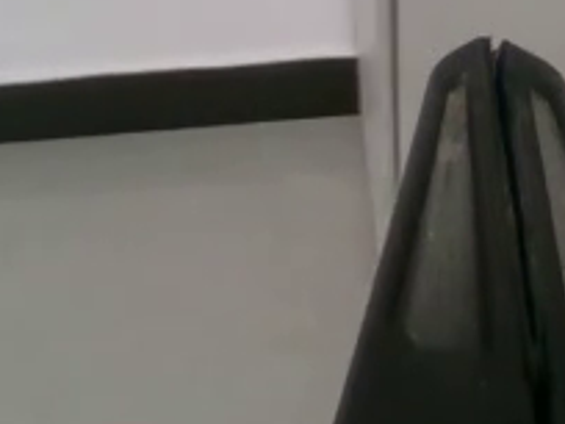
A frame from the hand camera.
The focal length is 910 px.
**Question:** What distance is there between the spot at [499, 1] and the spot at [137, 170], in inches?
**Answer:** Close to 15.5 inches.

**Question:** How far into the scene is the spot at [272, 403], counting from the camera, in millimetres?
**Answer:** The spot at [272, 403] sits about 637 millimetres away.

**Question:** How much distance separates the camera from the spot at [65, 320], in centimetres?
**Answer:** I'd estimate 69.0 centimetres.

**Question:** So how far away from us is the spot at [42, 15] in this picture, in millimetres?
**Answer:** It's 715 millimetres away.

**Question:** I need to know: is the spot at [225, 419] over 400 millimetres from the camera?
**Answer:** Yes.

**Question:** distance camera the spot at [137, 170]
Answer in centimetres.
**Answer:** Depth: 76.2 centimetres.

